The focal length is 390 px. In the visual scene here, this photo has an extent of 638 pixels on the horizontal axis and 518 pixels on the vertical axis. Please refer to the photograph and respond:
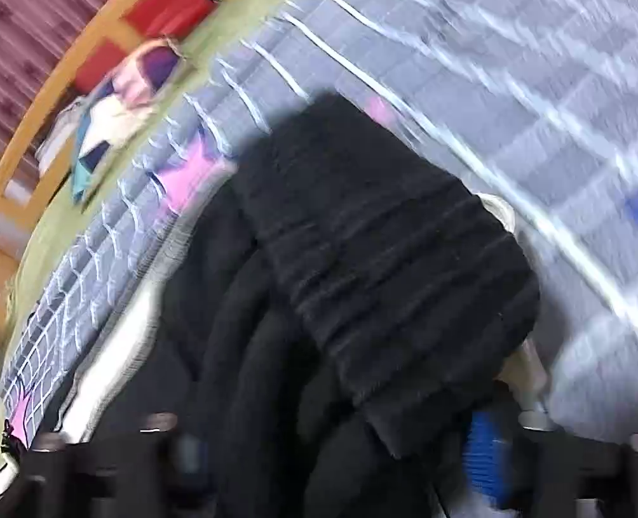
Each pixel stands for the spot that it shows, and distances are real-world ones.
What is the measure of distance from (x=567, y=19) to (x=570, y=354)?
0.18 metres

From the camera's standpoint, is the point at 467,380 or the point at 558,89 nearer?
the point at 467,380

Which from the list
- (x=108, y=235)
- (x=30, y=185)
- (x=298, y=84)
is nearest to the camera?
(x=298, y=84)

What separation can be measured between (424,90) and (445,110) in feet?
0.09

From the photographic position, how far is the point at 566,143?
5.02 inches

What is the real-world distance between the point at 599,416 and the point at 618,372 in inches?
0.53

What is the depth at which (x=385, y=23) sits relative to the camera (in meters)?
0.27

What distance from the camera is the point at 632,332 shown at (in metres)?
0.08

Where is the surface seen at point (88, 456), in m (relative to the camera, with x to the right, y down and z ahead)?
(-0.050, 0.042, 0.066)

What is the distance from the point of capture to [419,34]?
9.20 inches

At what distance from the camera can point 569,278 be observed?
0.11 meters

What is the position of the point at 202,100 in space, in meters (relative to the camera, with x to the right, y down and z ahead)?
(-0.148, -0.196, 0.447)

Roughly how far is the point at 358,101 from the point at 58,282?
45.2 centimetres

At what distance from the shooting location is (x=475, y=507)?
0.304 ft

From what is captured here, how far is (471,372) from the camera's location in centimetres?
8.7

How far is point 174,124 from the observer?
0.48 m

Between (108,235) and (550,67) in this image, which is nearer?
(550,67)
